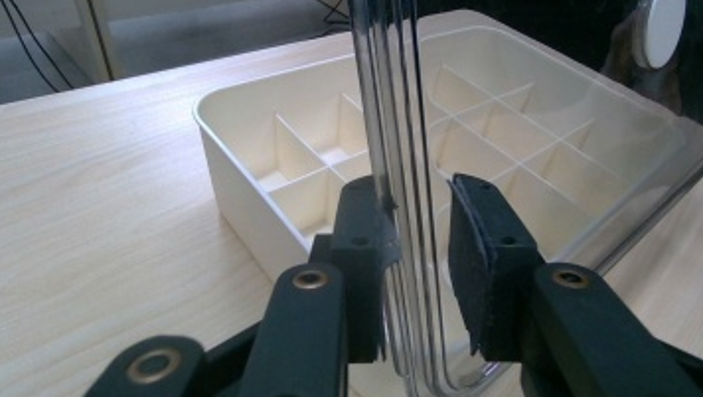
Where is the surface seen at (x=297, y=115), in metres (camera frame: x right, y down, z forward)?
(-0.038, -0.059, 0.304)

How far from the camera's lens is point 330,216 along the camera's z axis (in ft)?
0.93

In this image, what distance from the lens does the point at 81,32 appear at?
4.225ft

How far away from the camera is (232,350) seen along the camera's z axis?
0.07 metres

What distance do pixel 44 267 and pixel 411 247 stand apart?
24.4 centimetres

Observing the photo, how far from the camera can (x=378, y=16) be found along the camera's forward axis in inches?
2.92

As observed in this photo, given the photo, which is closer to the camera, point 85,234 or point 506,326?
point 506,326

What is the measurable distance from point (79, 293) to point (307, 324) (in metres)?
0.23

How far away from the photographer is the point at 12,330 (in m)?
0.22

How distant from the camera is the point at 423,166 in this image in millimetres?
88

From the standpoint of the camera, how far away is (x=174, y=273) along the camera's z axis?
25.6cm

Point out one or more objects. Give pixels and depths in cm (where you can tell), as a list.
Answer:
- cream tray (243, 157)
- table (78, 206): 28.2 cm

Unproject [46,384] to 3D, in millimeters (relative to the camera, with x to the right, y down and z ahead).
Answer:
(-141, 86, 209)

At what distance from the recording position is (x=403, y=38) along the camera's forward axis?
7.7cm

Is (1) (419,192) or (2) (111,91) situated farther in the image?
(2) (111,91)

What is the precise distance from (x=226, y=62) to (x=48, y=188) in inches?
8.04

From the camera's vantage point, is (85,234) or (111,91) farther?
(111,91)

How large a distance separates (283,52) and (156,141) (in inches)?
7.30
